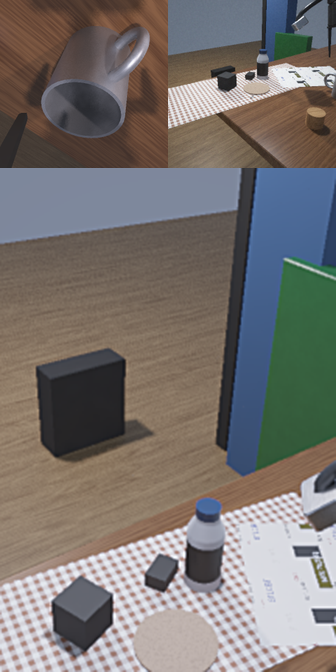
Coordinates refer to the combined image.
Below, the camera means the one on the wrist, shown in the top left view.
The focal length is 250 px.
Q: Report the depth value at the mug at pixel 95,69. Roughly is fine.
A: The scene depth at the mug at pixel 95,69 is 0.19 m.
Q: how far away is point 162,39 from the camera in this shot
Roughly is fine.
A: Looking through the camera, point 162,39 is about 0.23 m away.
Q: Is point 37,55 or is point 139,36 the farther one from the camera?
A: Of the pair point 37,55 and point 139,36, the one farther out is point 37,55.
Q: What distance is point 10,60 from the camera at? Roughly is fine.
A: The estimated depth of point 10,60 from the camera is 0.29 m.
